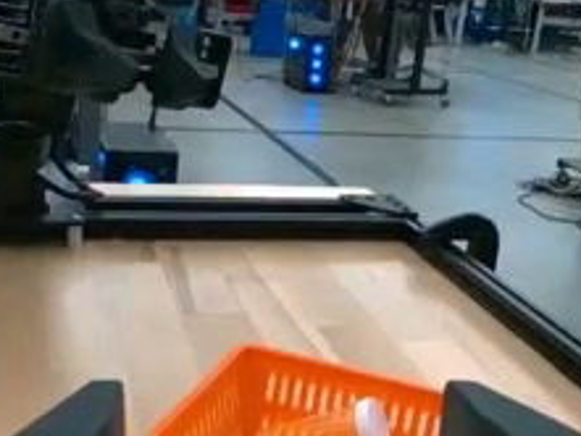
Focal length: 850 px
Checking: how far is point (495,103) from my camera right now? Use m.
~6.13 meters
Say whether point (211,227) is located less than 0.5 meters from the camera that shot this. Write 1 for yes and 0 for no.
0
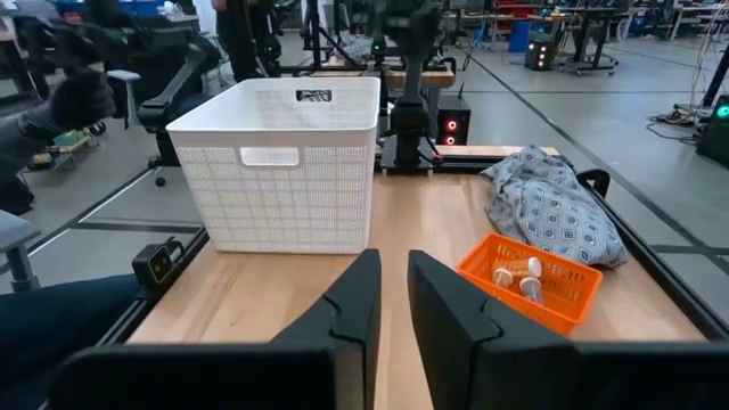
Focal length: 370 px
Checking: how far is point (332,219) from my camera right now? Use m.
~0.55 meters
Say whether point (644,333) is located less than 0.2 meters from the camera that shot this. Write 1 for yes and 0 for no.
0
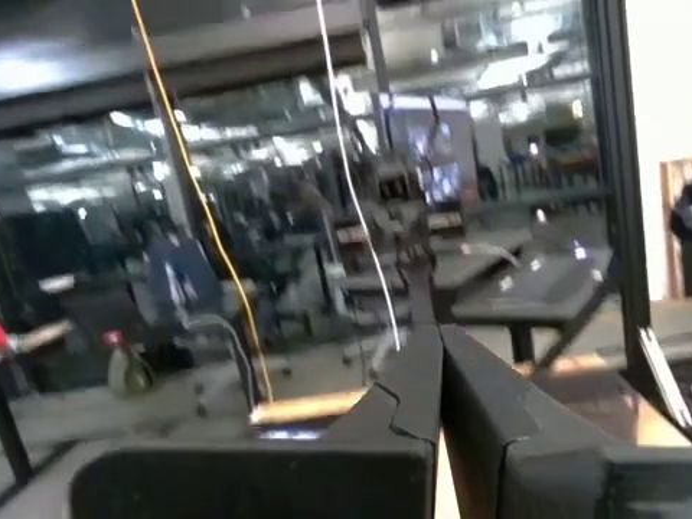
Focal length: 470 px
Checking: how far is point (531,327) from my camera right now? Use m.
~1.13 meters
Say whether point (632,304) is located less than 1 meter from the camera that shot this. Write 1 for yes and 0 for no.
1
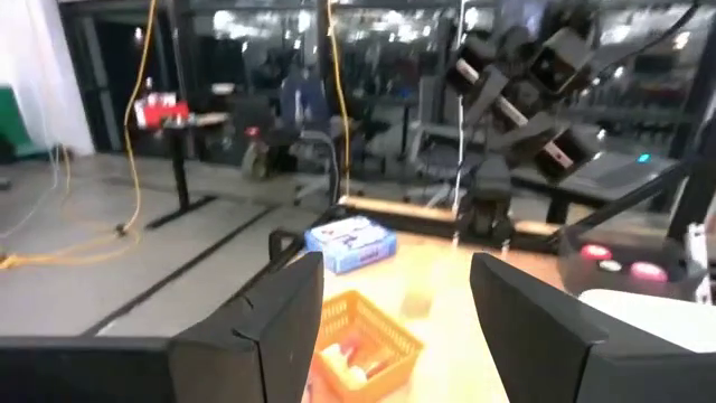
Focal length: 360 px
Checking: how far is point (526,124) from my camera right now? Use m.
~0.40 meters
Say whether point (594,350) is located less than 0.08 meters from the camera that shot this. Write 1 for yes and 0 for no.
1
